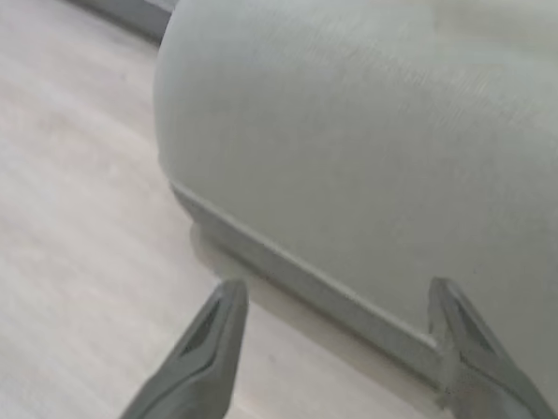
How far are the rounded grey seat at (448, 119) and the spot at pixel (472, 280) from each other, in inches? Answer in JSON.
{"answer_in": 5.5}
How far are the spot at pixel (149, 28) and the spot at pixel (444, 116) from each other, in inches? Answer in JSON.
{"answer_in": 36.9}
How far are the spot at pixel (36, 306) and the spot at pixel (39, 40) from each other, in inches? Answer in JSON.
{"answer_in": 33.2}
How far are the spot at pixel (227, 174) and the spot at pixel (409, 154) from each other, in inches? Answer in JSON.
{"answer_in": 8.2}
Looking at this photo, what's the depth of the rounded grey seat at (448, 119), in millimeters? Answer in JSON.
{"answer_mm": 362}
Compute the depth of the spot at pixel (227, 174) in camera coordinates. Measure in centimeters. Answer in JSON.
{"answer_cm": 50.4}
